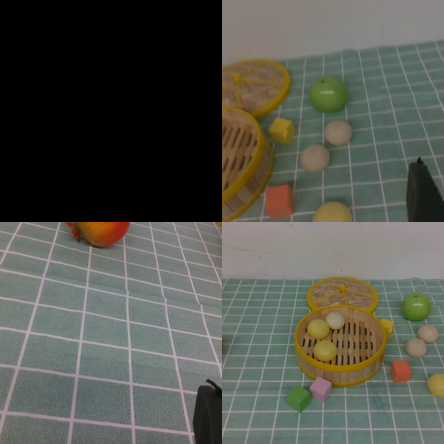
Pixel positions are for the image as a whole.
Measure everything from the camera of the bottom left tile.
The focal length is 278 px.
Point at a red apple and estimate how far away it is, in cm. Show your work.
Location: (101, 233)
Edge pixels: (72, 234), (125, 234)
Apparent size = 125 − 72 = 53 px
Actual size ≈ 7.0 cm
Depth = focal length × actual size ÷ apparent size = 278 × 7.0 ÷ 53 = 36.7 cm
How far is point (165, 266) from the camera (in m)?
0.394
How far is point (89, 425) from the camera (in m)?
0.204
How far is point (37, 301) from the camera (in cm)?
27.7
